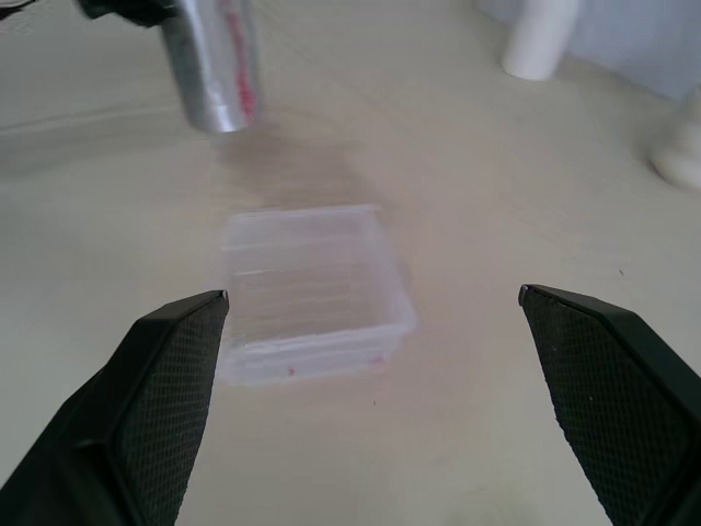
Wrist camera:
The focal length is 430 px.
Estimate how far from the lens the point at x=582, y=411 is. Report lengths in cm. Leave out the unit.
Answer: 7.8
Estimate how far from the lens the point at x=578, y=410 is. Report lengths in cm. Leave out the unit.
Answer: 7.9
Estimate how far from the lens the point at x=153, y=378 is. Report lengths in cm. Leave out the unit.
Answer: 6.4
Estimate how far from the lens the point at x=168, y=496 is. Report lengths in cm. Leave out the unit.
Answer: 6.8
